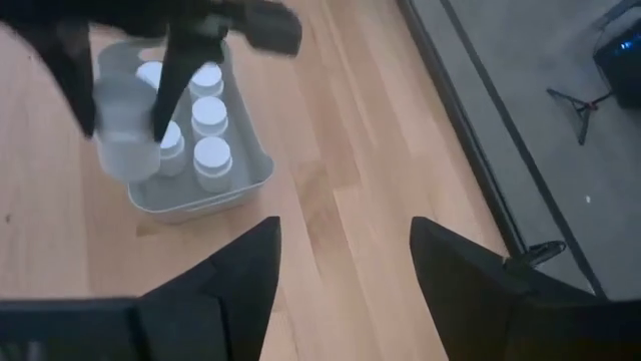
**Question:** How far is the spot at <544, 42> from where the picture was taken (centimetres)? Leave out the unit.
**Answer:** 221.8

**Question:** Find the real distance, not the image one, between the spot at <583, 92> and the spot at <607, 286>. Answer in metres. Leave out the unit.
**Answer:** 1.262

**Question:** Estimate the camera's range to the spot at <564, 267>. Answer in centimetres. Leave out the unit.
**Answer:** 160.1

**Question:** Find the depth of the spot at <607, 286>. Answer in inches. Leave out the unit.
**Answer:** 64.1

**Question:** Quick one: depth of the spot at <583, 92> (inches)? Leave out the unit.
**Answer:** 84.0

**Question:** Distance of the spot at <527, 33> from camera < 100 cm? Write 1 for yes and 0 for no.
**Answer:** 0

